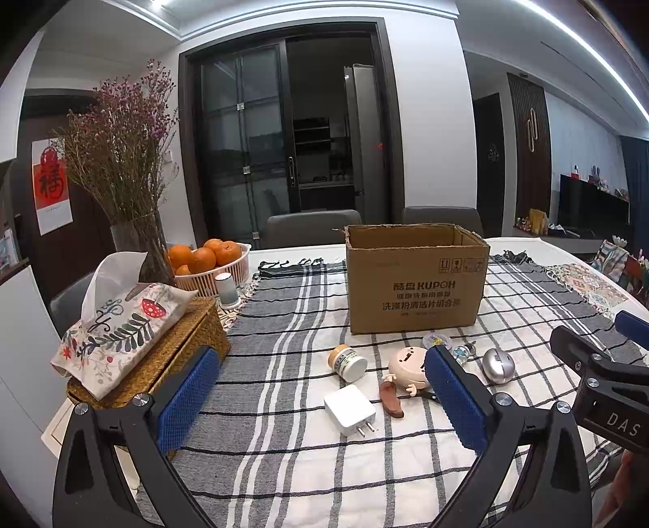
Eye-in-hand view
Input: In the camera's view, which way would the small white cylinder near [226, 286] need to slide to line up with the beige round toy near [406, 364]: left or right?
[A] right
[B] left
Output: A
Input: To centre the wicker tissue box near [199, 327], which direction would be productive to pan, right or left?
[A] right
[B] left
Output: B
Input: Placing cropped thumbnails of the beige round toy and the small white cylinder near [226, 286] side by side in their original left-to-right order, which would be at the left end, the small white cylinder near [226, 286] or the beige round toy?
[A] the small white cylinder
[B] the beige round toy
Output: A
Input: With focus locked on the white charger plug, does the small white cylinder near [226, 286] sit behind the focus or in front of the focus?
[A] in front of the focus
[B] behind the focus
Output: B
